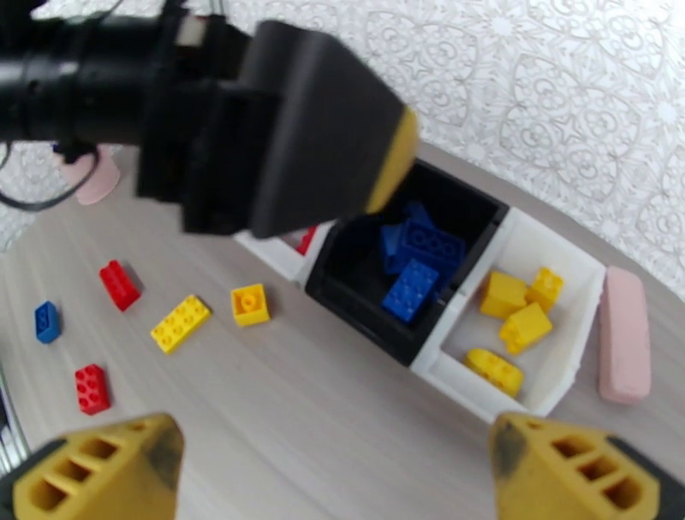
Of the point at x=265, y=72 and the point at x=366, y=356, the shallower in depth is the point at x=265, y=72.
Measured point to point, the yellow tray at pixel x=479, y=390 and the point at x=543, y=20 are 423 millimetres apart.
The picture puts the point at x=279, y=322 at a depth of 346 millimetres.
